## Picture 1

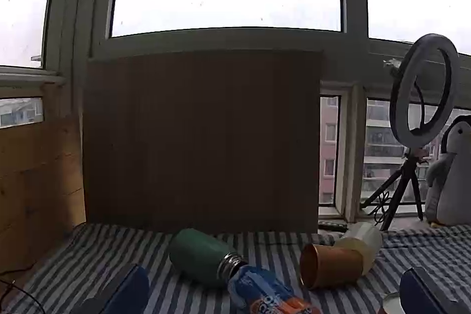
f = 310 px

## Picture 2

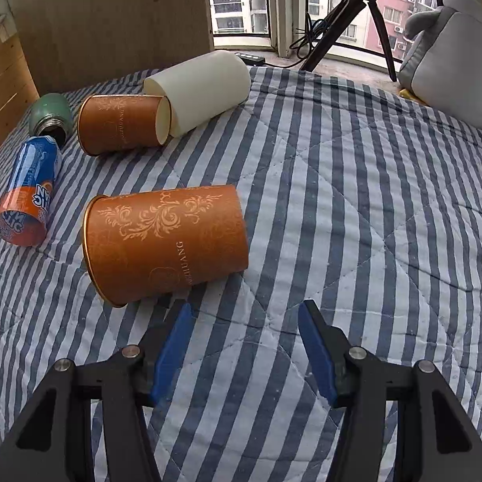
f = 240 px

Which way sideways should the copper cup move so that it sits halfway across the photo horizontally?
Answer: Right.
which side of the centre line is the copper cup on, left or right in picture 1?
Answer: Right.
